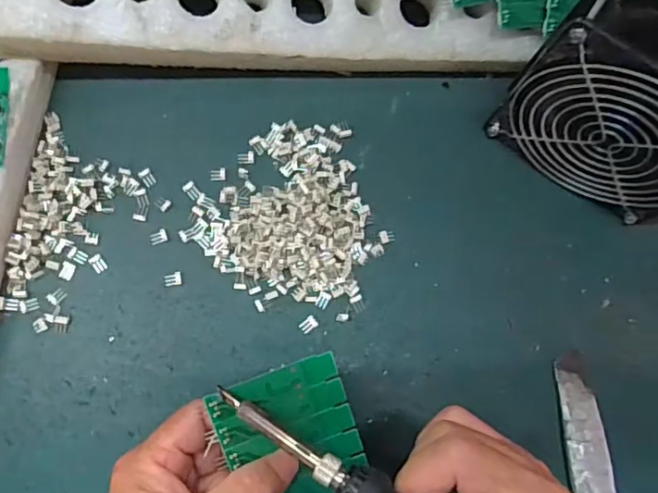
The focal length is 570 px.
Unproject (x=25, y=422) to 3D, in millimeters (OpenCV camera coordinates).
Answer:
(-179, 104, 317)

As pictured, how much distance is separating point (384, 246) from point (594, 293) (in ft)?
0.462

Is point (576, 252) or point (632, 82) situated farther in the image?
point (576, 252)

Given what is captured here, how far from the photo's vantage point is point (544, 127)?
35.3cm

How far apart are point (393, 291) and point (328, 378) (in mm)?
110

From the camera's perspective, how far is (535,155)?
37.9 centimetres

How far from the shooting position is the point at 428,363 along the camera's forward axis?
355 millimetres

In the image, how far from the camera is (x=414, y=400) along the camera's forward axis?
1.135 feet

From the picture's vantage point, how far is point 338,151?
0.377m

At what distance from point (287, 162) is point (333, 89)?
0.064m

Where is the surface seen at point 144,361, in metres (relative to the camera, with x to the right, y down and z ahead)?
(-0.113, 0.071, 0.335)

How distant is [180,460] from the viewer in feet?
0.828

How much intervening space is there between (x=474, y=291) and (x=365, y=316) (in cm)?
7.3

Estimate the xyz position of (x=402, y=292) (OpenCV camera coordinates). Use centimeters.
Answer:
(4.5, 3.1, 36.4)

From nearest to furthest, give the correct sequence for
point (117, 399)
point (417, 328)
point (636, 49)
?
point (636, 49), point (117, 399), point (417, 328)

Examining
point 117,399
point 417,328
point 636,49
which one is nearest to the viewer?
point 636,49

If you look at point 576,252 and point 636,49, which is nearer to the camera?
point 636,49

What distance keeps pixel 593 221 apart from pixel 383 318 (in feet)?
0.505

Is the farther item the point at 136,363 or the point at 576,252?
the point at 576,252

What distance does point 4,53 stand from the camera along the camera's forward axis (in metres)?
0.326

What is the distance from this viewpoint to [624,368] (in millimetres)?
372

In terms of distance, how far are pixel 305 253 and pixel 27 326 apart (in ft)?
0.574

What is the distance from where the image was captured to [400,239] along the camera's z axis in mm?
370
